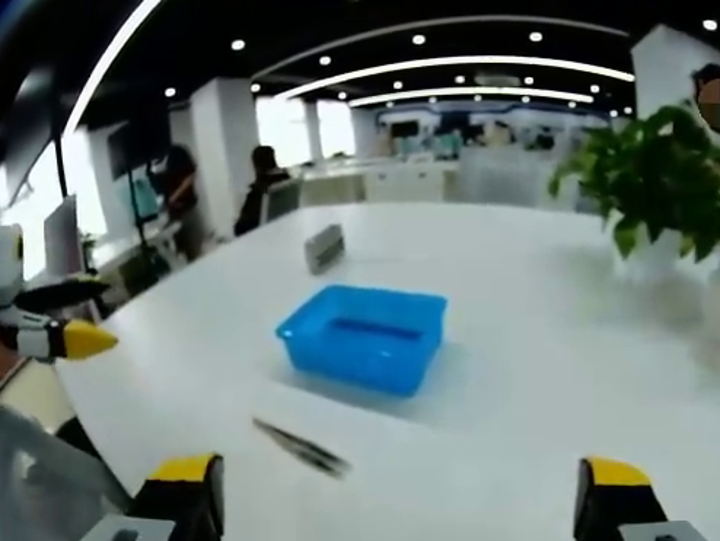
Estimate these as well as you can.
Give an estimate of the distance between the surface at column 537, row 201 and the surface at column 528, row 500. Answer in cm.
It comes to 164.7cm.
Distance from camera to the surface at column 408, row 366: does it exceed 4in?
Yes.
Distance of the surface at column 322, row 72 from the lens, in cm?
The camera is 452.3cm from the surface at column 322, row 72.
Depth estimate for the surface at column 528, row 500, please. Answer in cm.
15.4cm or so.
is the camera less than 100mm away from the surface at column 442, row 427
No.
